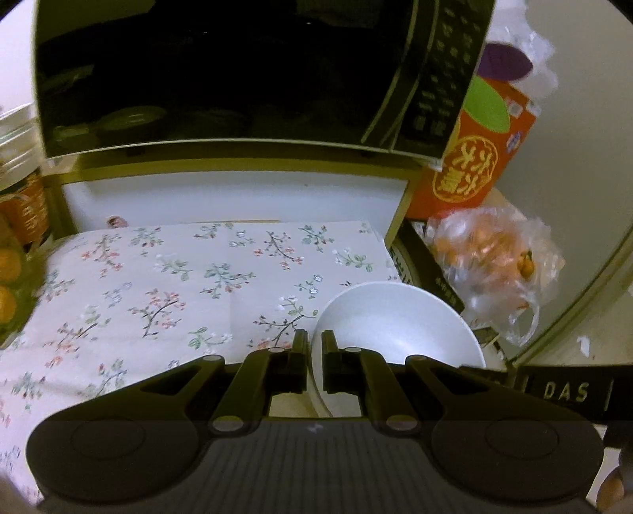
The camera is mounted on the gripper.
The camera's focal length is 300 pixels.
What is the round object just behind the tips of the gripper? It is a white bowl.
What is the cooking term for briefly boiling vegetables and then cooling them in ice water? Blanching
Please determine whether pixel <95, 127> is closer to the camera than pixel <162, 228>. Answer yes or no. Yes
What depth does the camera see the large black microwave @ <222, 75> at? Around 20.2cm
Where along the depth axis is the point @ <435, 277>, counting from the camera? Around 53.1cm
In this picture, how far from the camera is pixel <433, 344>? Around 19.2cm
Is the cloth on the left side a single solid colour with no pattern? No, it is pale with a pattern of small flowers and sprigs.
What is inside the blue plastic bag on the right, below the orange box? The bag is actually clear rather than blue, and it holds some orange-coloured items.
